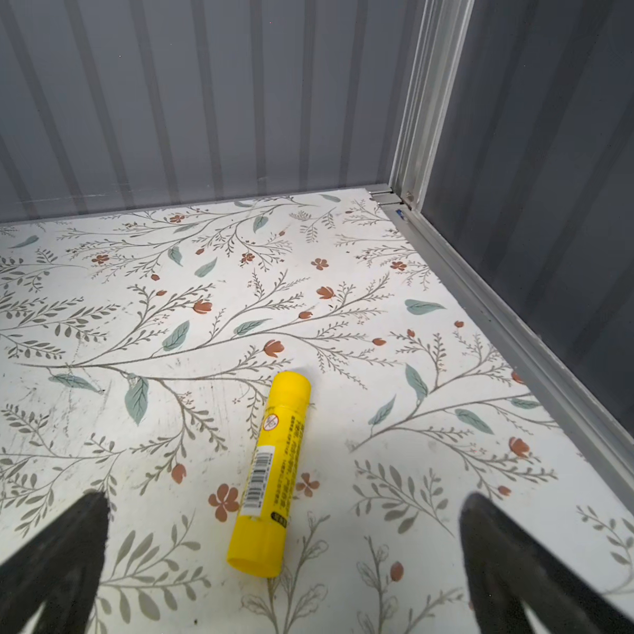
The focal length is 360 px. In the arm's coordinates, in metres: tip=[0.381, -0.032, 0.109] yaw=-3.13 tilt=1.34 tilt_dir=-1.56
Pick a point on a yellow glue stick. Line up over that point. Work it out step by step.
Yellow glue stick: pixel (274, 466)
Where the gripper would land: (278, 612)
Gap right in the image ≈ -0.002 m
Gap up in the image ≈ 0.049 m
Image right, in the arm's axes = (cos(yaw), sin(yaw)) = (cos(-3.13), sin(-3.13)) = (-1.000, -0.012)
Image up, in the arm's axes = (-sin(yaw), cos(yaw)) = (0.012, -1.000)
Move = gap right × image right + gap up × image up = -0.002 × (-1.000, -0.012) + 0.049 × (0.012, -1.000) = (0.003, -0.049) m
New position = tip + move = (0.381, -0.032) + (0.003, -0.049) = (0.384, -0.081) m
Distance to move = √(0.003² + (-0.049)²) = 0.049 m
Lined up to begin with (within 0.02 m)? 0.049 ≥ 0.02, so no
